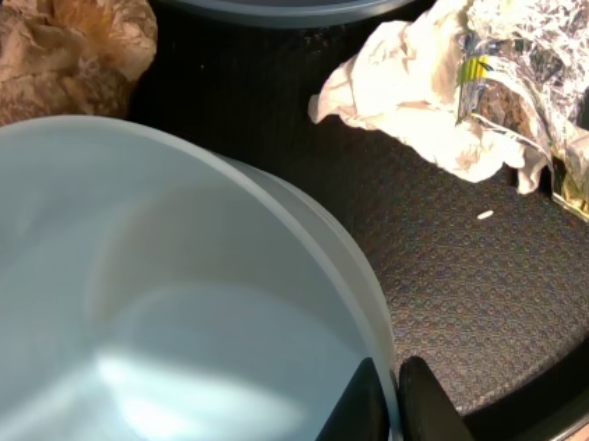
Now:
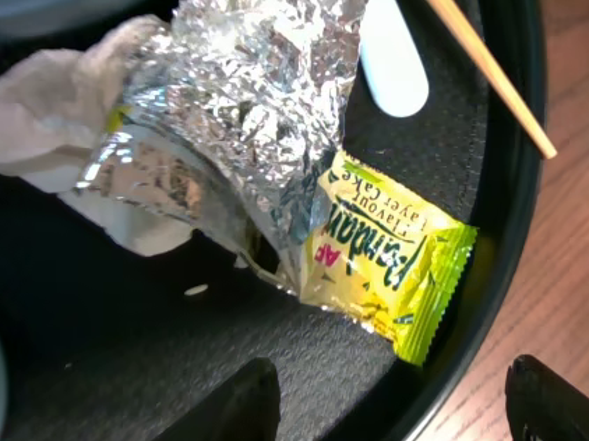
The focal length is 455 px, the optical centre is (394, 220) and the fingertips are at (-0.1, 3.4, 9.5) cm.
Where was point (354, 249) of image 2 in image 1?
out of view
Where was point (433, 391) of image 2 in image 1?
out of view
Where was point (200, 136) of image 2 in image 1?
[527, 75]
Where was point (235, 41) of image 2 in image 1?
[538, 1]
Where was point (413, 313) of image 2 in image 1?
out of view
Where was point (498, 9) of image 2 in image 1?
out of view
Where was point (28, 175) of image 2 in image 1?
[379, 121]
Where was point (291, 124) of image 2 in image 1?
[577, 63]
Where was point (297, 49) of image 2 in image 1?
[581, 3]
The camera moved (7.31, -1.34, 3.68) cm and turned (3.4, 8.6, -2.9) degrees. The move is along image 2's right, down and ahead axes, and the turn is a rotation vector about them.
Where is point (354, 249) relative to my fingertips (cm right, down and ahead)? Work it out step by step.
Match in image 1: out of view, so can't triangulate
Depth by eye ≈ 15.1 cm
Right of the camera = (x − centre x) × depth ÷ focal length = (354 − 394) × 15.1 ÷ 455 = -1.3 cm
Down from the camera = (y − centre y) × depth ÷ focal length = (249 − 220) × 15.1 ÷ 455 = 1.0 cm
Offset = (right, down, depth) − fingertips = (-1.3, 1.0, 15.1) − (-0.1, 3.4, 9.5) = (-1.2, -2.4, 5.6) cm
Is that point where the fingertips would close? no
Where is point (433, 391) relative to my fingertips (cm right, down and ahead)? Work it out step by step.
Match in image 1: out of view, so can't triangulate
Depth by eye ≈ 15.5 cm
Right of the camera = (x − centre x) × depth ÷ focal length = (433 − 394) × 15.5 ÷ 455 = 1.3 cm
Down from the camera = (y − centre y) × depth ÷ focal length = (391 − 220) × 15.5 ÷ 455 = 5.8 cm
Offset = (right, down, depth) − fingertips = (1.3, 5.8, 15.5) − (-0.1, 3.4, 9.5) = (1.4, 2.4, 6.0) cm
Is that point where the fingertips would close? no
